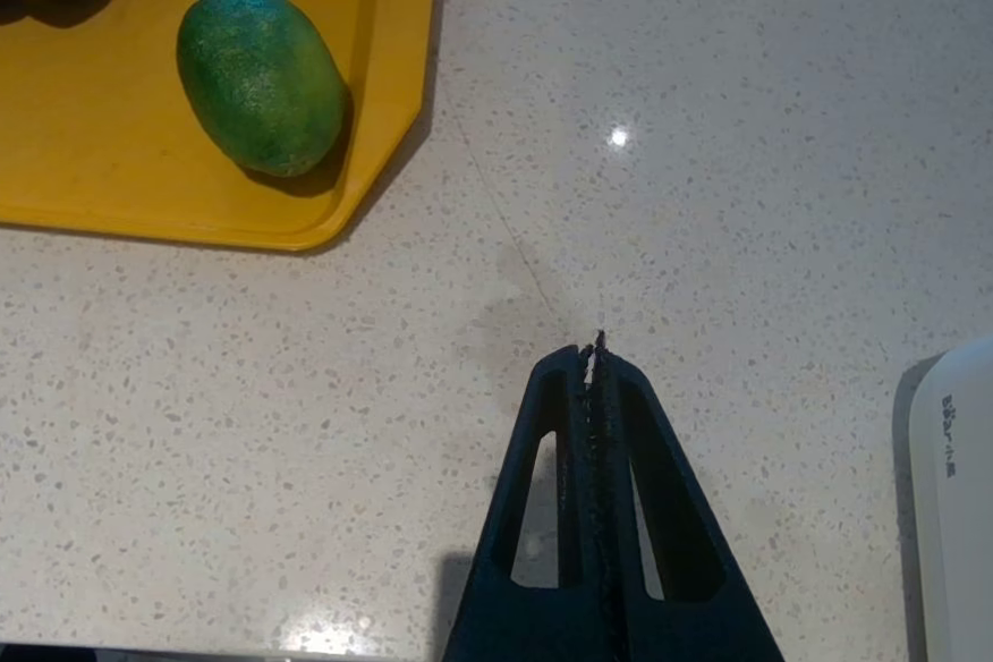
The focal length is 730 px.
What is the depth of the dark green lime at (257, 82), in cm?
29.1
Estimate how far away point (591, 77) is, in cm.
36.0
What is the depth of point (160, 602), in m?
0.28
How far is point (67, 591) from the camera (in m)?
0.28
